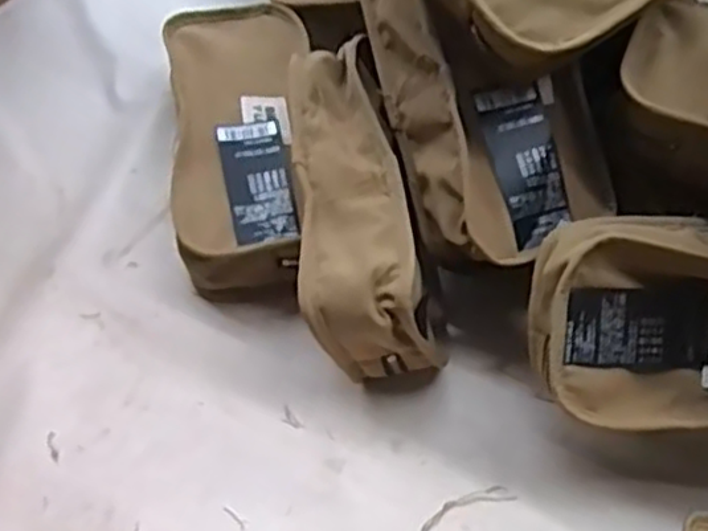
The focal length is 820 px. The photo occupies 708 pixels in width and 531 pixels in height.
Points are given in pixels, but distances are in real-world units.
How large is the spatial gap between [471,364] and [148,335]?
183 millimetres

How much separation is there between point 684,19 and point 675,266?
13.3 cm

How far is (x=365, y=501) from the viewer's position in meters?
0.407

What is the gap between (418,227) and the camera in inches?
17.38

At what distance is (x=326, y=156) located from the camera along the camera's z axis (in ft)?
1.431

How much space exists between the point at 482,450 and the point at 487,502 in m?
0.028

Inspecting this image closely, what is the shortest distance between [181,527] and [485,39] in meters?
0.276

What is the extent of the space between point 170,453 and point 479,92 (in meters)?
0.243

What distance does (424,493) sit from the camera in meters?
0.407

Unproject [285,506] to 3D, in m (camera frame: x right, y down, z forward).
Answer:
(-0.034, 0.122, 0.409)

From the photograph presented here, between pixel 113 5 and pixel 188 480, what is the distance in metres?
0.367

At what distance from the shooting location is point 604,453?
1.368 feet

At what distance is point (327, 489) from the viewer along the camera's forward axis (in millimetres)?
413

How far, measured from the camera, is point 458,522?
15.65 inches

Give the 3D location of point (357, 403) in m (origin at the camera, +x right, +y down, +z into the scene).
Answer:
(0.003, 0.075, 0.441)

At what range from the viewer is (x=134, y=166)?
0.540 meters

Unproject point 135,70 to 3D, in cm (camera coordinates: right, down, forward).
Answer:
(-14.7, -13.0, 58.8)

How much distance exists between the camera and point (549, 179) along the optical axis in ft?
1.364
